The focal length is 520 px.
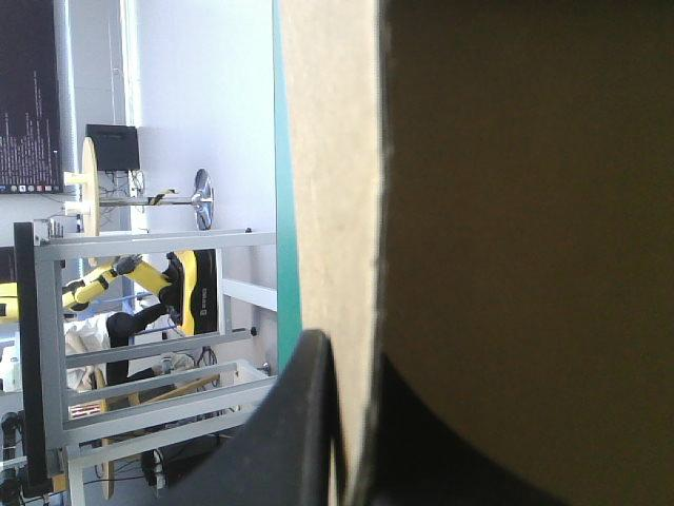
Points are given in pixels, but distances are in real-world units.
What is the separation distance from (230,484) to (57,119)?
3889 mm

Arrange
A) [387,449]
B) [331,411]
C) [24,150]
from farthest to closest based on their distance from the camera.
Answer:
[24,150], [331,411], [387,449]

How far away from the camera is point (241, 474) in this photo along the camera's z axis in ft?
0.21

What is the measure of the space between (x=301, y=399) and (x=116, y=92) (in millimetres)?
4056

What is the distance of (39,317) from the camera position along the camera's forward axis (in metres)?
1.27

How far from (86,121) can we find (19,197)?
68.1 cm

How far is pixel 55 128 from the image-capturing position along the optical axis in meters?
3.42

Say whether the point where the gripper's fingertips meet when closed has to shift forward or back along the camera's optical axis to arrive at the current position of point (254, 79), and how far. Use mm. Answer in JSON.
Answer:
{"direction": "forward", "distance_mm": 2142}

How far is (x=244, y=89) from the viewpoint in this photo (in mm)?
2334

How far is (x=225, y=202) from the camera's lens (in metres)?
2.56

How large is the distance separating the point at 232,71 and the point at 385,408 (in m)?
2.52

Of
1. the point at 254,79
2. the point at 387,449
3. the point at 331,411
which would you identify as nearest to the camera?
the point at 387,449

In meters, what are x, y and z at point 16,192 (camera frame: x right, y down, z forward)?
(-1.950, -0.214, 3.244)

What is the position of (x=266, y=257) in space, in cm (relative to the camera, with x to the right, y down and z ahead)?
(-27.7, 12.9, 218.8)

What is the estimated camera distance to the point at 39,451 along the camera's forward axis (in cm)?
122.8

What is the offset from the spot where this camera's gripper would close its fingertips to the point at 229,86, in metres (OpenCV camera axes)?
(-0.491, -0.694, 2.347)

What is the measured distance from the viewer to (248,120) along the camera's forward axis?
7.638 ft

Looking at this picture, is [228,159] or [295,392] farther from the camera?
[228,159]

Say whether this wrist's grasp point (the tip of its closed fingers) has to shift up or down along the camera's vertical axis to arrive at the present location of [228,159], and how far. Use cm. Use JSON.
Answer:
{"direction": "up", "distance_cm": 35.9}

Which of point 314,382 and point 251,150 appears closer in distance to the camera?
point 314,382

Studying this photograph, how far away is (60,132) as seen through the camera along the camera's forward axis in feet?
11.32

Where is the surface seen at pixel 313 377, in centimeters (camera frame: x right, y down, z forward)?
(-0.3, 2.6, 9.1)

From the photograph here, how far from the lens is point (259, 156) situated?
2251 millimetres

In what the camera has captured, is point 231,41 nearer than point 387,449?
No

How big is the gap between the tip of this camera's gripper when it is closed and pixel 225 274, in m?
2.52

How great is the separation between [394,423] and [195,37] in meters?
2.99

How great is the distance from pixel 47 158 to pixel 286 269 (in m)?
3.39
